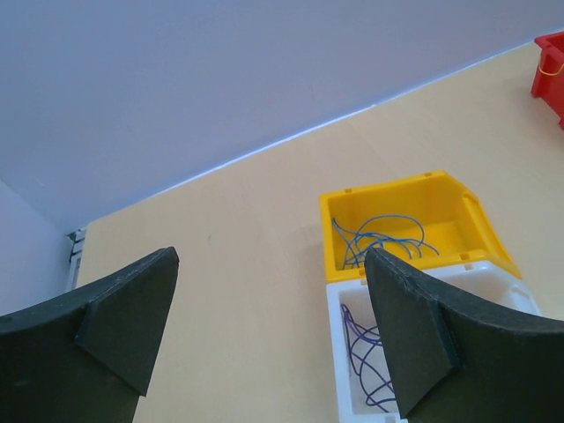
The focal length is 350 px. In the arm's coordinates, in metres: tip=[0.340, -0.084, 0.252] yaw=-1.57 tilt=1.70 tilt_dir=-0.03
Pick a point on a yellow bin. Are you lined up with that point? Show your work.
Yellow bin: at (388, 187)
Spot straight below the gripper: (333, 389)
Gap right in the picture ≈ 0.084 m
Gap up in the picture ≈ 0.202 m
Picture right, in the arm's axes = (cos(yaw), sin(yaw)) = (cos(-1.57), sin(-1.57)) = (0.001, -1.000)
Picture up, in the arm's axes = (-sin(yaw), cos(yaw)) = (1.000, 0.001)
Move = gap right × picture right + gap up × picture up = 0.084 × (0.001, -1.000) + 0.202 × (1.000, 0.001) = (0.202, -0.084) m
Target = tip + move = (0.340, -0.084) + (0.202, -0.084) = (0.542, -0.168) m
Length of the move = √(0.202² + (-0.084)²) = 0.219 m
Lined up (within 0.02 m)? 0.219 ≥ 0.02, so no
